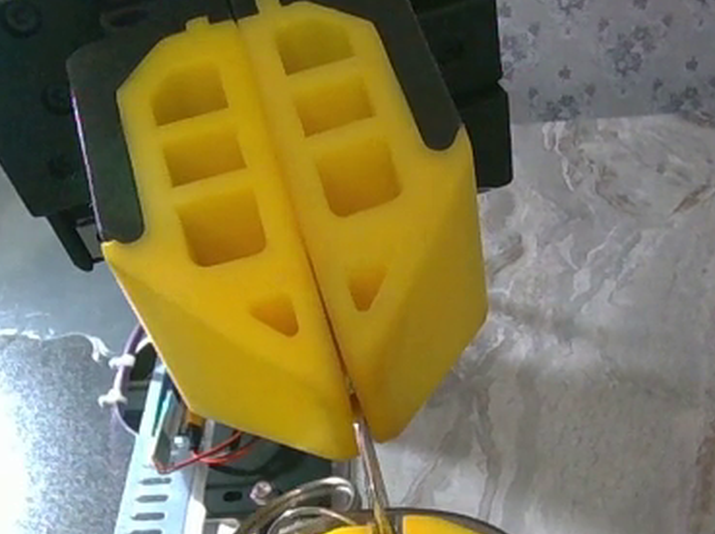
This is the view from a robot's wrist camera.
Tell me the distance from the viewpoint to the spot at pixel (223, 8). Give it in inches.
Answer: 5 in
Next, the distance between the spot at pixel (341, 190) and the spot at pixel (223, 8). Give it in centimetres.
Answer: 4 cm
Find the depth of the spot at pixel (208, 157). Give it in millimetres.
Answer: 106 mm
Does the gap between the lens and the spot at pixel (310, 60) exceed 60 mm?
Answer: yep
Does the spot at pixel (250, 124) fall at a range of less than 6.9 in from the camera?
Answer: yep
